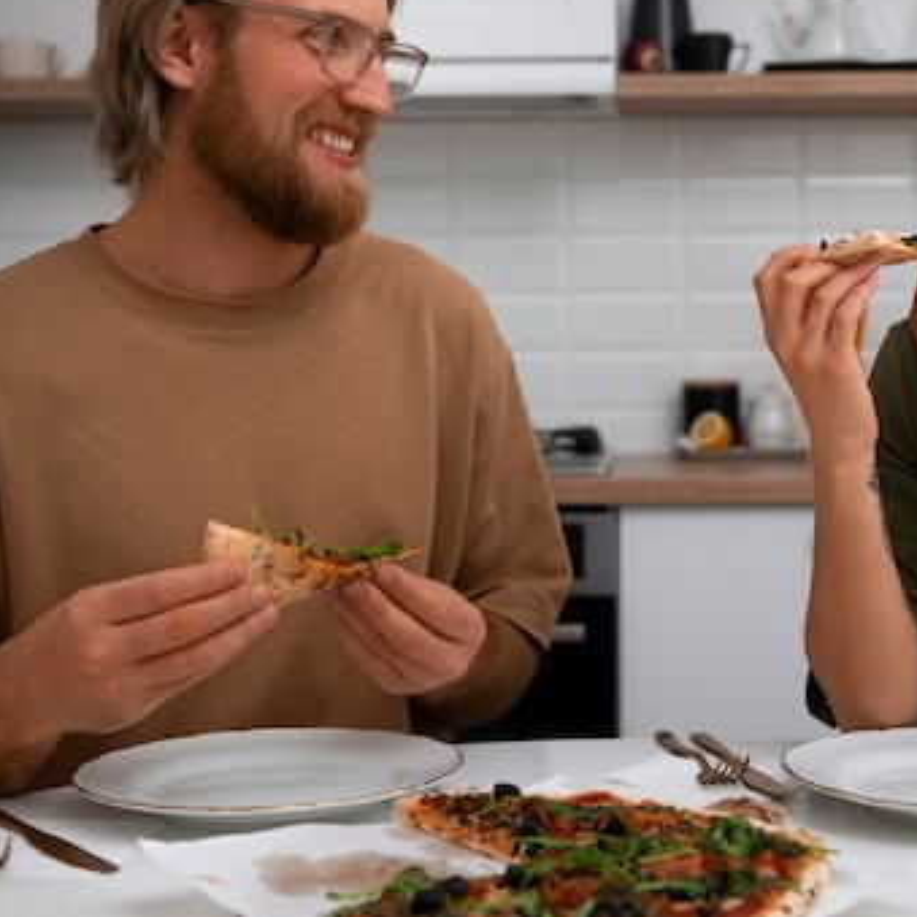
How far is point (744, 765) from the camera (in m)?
1.437
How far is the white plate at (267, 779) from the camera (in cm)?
144.0
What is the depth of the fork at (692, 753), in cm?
145.6
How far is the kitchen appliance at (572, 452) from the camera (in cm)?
355.8
